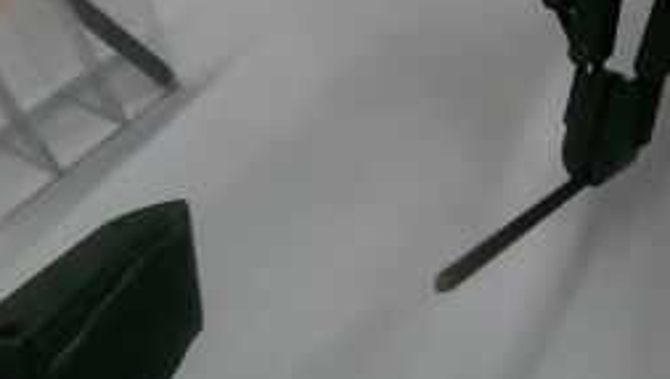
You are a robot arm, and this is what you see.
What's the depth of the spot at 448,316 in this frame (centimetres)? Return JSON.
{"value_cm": 22.7}

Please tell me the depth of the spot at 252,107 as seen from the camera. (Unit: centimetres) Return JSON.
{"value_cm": 32.3}

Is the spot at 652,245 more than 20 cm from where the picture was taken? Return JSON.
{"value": true}

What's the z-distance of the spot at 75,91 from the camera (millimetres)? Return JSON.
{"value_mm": 285}

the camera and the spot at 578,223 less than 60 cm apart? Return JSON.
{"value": true}

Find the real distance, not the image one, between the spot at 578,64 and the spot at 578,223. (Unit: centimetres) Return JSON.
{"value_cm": 8.2}

